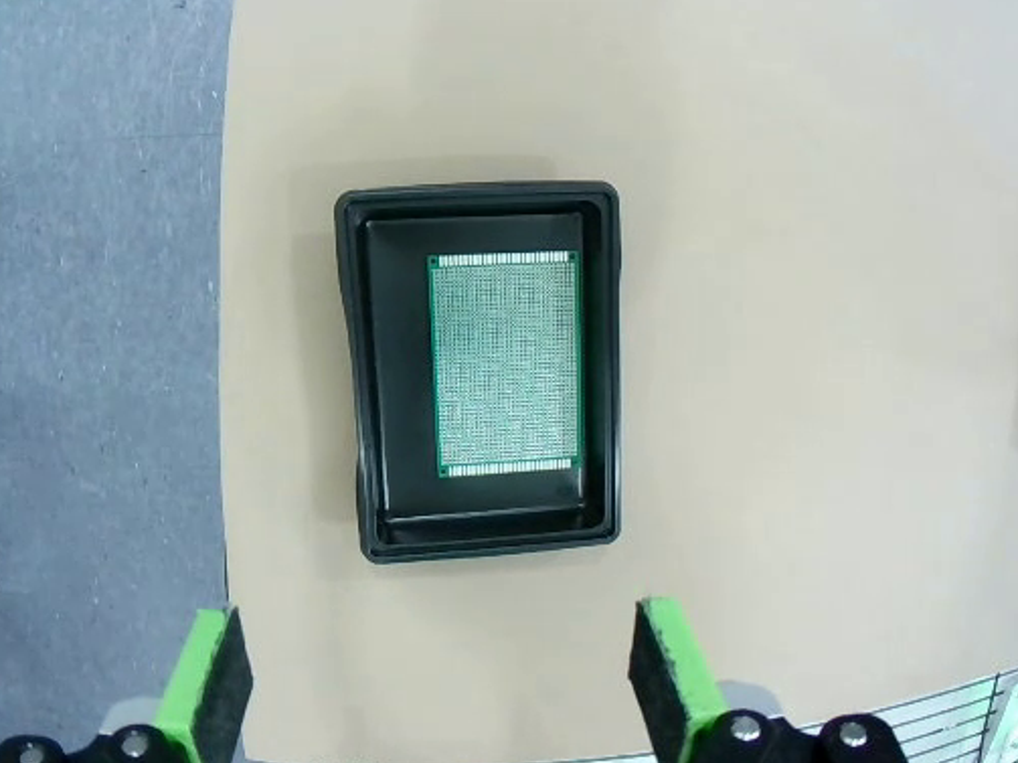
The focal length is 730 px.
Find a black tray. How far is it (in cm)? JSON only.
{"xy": [419, 513], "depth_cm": 40.0}
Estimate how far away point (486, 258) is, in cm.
37.5
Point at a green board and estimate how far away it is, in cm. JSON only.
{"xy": [504, 310], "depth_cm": 38.1}
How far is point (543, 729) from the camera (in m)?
0.44
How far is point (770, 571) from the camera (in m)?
0.43
